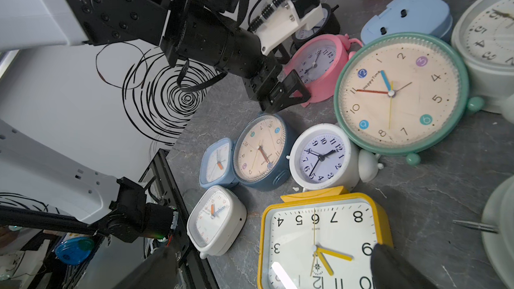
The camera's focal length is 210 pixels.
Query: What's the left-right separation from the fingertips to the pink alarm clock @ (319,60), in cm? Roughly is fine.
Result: 7 cm right
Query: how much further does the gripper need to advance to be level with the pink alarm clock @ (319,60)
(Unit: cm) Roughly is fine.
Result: 30 cm
